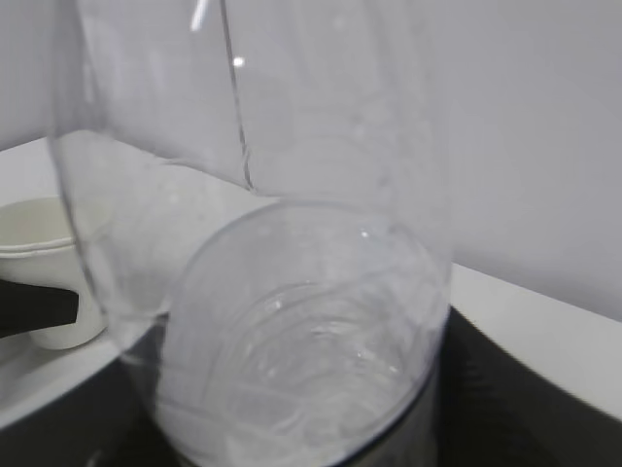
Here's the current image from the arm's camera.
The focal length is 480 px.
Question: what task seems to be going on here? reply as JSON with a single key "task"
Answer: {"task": "handling a clear container close to the camera"}

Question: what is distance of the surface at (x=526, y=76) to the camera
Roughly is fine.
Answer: 30 centimeters

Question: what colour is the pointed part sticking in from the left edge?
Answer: Black

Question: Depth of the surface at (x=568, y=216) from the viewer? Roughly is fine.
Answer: 33 centimeters

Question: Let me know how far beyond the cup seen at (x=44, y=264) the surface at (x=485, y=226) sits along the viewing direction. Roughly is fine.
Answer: 6 centimeters

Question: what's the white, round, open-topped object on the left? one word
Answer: Cup

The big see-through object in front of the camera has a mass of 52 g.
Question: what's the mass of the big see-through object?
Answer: Its mass is 52 g.

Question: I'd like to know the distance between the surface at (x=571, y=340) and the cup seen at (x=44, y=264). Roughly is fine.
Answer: 34 centimeters

